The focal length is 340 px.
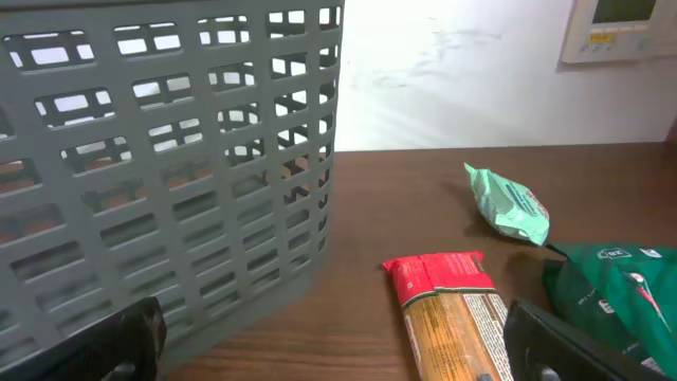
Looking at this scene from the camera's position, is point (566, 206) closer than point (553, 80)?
Yes

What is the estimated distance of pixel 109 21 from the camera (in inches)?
5.16

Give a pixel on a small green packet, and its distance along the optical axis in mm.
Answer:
(508, 203), 369 mm

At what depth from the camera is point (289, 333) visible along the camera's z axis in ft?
0.943

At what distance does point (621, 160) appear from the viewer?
543 millimetres

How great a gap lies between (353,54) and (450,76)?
16.2 centimetres

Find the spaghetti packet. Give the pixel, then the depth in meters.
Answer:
[459, 311], 0.257 meters

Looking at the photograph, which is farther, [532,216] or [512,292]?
[532,216]

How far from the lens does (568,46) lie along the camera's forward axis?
0.527 metres

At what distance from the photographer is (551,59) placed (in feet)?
1.783

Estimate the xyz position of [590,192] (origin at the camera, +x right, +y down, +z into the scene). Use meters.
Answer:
(0.348, 0.004, 0.463)

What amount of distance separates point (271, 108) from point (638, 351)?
0.254 meters

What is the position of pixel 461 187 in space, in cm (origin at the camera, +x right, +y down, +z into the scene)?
(18.0, -0.2, 49.0)

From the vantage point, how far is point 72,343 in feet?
0.220

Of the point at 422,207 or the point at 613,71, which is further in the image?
the point at 613,71

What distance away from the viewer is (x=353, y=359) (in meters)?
0.265

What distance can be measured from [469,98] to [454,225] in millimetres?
272

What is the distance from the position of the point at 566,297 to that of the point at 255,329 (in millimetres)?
251

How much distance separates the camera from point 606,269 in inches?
9.53
